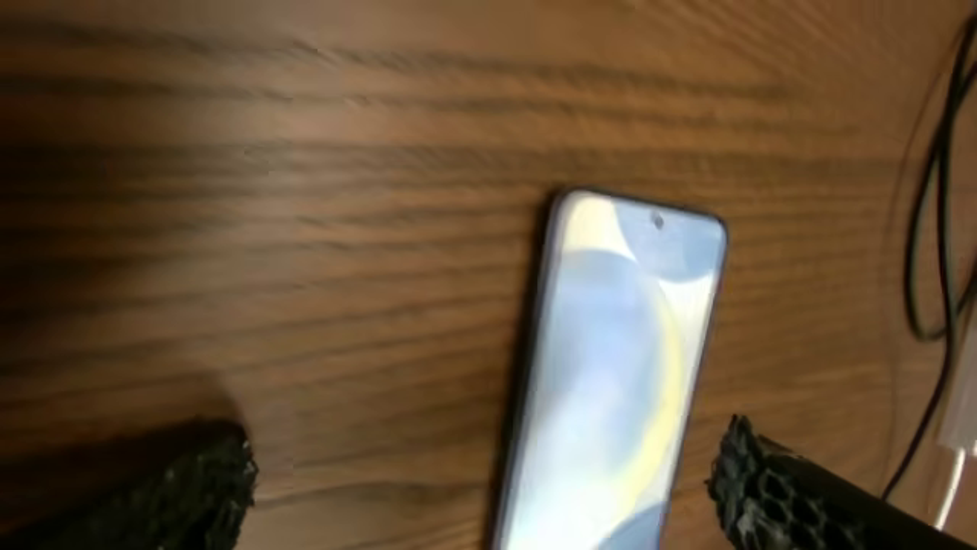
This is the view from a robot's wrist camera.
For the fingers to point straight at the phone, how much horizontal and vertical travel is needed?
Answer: right 4.0 centimeters, up 1.9 centimeters
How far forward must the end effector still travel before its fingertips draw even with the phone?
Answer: about 5.5 centimeters
